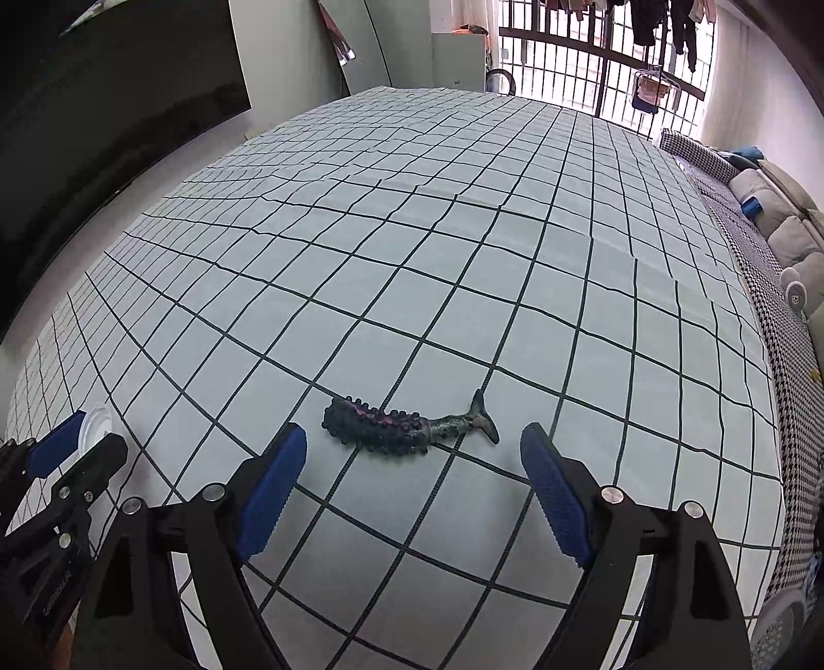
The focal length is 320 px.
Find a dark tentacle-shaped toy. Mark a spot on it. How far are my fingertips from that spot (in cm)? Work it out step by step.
Where the fingertips would meet: at (416, 438), depth ≈ 12.9 cm
Dark tentacle-shaped toy: at (402, 425), depth ≈ 12.8 cm
Forward = object depth − fingertip depth = 12.8 − 12.9 = -0.1 cm
Right of the fingertips ≈ -0.6 cm
Down from the fingertips ≈ -0.6 cm
Straight-line distance = √(forward² + right² + down²) = √((-0.1)² + (-0.6)² + (-0.6)²) = 0.9 cm
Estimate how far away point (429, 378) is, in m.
0.153
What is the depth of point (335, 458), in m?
0.132
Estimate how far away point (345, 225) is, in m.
0.233
